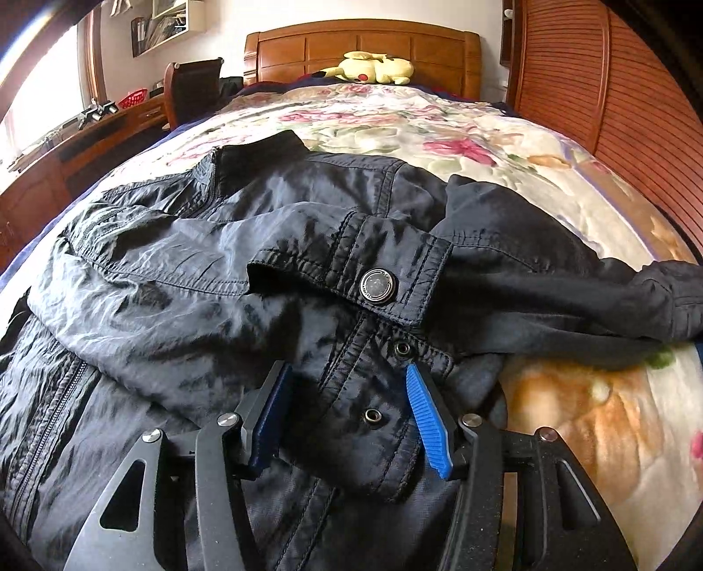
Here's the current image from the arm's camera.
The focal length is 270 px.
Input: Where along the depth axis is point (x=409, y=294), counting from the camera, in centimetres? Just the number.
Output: 11.3
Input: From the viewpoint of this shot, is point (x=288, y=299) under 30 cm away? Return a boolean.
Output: true
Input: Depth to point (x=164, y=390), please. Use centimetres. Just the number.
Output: 9.7
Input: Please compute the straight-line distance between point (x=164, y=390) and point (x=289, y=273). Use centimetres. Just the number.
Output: 8.1
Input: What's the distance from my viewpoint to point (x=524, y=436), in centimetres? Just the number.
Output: 6.3
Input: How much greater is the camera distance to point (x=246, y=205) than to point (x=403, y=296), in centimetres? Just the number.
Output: 10.2
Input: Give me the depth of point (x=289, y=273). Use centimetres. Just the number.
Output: 12.2
